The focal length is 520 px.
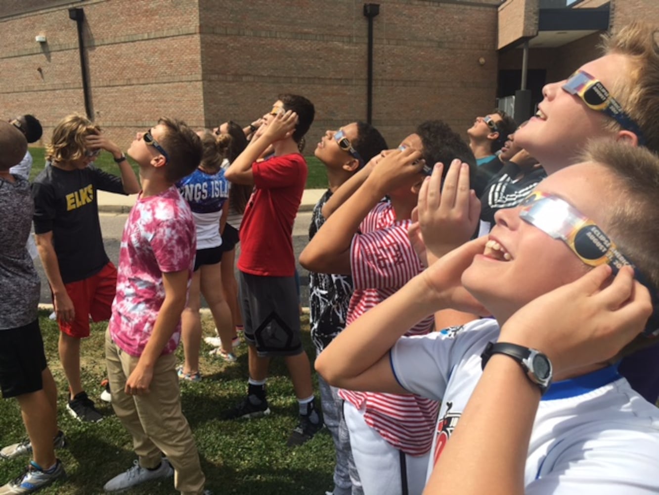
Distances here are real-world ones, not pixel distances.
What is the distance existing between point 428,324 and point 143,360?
1.45 meters

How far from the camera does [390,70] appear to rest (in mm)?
27344

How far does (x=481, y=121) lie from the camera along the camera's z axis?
220 inches

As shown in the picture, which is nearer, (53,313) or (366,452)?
(366,452)

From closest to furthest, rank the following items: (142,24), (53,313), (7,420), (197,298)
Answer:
(7,420), (197,298), (53,313), (142,24)

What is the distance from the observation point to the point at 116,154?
3.98m

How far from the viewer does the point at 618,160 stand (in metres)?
1.07

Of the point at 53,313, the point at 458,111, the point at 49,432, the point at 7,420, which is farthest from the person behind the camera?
the point at 458,111

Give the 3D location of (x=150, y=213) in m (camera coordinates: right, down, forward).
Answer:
(-0.93, -0.18, 2.69)

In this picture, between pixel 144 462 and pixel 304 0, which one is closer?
pixel 144 462

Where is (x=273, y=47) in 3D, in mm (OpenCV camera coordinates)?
(-2672, -9480, 24688)

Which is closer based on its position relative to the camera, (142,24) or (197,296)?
(197,296)

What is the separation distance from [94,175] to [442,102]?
27083 mm

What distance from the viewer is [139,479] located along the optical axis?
3.13 meters

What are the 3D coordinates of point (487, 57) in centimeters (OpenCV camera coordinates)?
(876, -1054, 2894)

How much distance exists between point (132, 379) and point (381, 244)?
147cm

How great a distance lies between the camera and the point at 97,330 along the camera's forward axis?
17.4ft

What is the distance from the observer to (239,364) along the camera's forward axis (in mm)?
4789

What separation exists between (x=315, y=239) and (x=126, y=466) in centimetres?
220

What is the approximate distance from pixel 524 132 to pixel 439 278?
59cm

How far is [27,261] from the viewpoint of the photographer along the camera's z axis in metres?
3.13

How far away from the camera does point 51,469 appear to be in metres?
3.16

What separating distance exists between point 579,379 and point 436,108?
95.9 feet
